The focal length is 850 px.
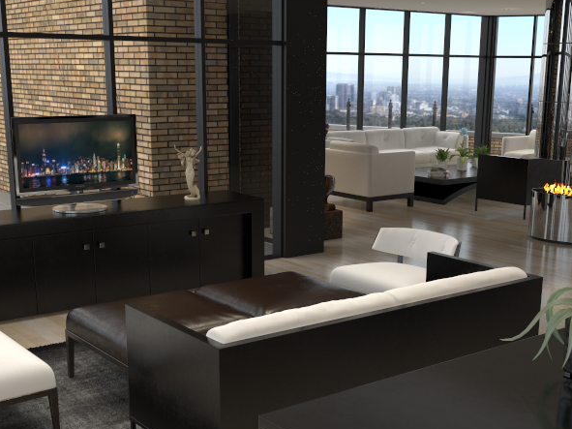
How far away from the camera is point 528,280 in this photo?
174 inches

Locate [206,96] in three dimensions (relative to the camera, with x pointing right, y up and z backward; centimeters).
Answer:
(-70, 104, -773)

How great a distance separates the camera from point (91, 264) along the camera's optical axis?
6.50 meters

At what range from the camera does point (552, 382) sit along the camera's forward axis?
206 centimetres

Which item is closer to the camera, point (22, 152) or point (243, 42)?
point (22, 152)

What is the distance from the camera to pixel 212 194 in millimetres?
7491

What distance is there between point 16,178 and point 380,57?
8938 mm

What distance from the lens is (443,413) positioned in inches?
73.7

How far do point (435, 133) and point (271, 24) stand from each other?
23.5 feet

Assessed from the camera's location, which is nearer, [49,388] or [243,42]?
[49,388]

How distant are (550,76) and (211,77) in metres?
3.67

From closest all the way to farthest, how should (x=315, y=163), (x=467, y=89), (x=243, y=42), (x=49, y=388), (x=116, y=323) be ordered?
(x=49, y=388) → (x=116, y=323) → (x=243, y=42) → (x=315, y=163) → (x=467, y=89)

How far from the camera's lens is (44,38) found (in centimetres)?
674

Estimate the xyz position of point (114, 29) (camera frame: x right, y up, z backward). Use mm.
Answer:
(-1387, 1488, -7134)

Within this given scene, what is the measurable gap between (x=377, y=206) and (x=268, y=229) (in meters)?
3.55

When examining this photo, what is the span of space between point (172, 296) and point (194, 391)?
1.64 meters

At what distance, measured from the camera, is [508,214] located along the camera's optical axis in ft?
36.2

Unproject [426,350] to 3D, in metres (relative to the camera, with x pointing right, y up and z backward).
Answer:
(0.67, -0.65, -4.03)

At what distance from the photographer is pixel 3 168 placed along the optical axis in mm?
6727

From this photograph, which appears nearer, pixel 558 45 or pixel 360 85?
pixel 558 45

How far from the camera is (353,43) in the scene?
13815mm

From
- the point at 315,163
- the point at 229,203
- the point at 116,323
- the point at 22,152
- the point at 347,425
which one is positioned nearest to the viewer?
the point at 347,425

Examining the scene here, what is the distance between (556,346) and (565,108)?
23.2 feet
